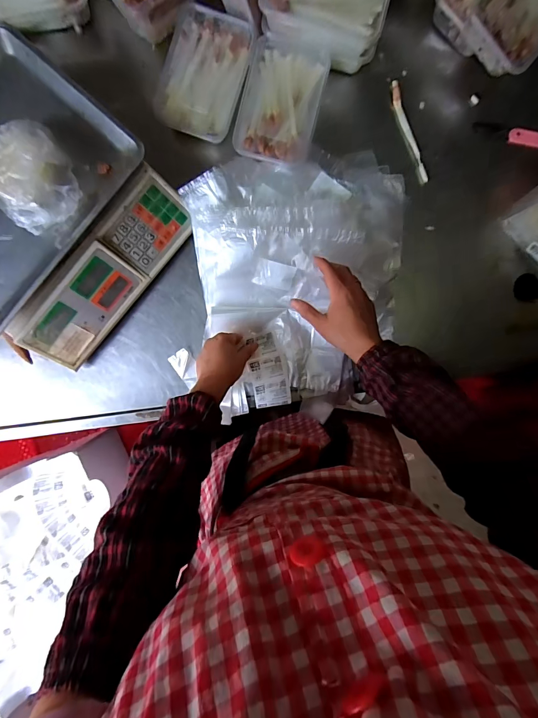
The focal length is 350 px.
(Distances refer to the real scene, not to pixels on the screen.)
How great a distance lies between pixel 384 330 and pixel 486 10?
432 millimetres

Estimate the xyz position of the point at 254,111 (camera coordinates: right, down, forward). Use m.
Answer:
(-0.021, -0.360, 0.503)

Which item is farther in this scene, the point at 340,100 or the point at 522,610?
the point at 340,100

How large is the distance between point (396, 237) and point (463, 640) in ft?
1.664

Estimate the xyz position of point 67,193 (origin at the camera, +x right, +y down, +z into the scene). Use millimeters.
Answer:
(-251, -207, 433)

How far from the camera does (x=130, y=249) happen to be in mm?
506

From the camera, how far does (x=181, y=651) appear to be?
7.96 inches

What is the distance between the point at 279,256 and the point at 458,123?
1.196 ft

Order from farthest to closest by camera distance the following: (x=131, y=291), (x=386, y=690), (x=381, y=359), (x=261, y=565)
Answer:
1. (x=131, y=291)
2. (x=381, y=359)
3. (x=261, y=565)
4. (x=386, y=690)

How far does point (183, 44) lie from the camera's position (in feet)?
1.608

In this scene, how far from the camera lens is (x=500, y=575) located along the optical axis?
0.223 metres

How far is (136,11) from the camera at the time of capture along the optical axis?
0.455m

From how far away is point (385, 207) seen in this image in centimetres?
53.4

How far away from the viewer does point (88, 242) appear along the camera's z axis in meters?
0.475

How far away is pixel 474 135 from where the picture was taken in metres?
0.546

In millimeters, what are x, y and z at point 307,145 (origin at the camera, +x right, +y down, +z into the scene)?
(56, -308, 500)

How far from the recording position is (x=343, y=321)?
0.438 m

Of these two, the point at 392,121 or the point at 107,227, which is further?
the point at 392,121

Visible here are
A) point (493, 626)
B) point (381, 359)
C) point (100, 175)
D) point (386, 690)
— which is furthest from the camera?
point (100, 175)

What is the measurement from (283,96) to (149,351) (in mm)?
430

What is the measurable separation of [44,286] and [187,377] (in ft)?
0.776

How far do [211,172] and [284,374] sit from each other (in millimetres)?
317

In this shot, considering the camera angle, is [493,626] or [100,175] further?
[100,175]
